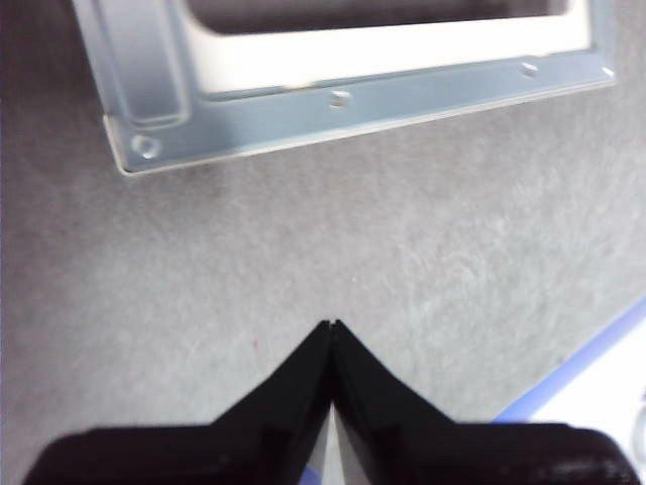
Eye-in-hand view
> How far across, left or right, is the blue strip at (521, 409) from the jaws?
right by 15.4 cm
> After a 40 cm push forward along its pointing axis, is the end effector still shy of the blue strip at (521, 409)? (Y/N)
N
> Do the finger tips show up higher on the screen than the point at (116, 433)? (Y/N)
Y
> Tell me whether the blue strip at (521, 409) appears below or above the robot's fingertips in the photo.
below
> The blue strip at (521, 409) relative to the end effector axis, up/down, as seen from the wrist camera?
down by 18.6 cm
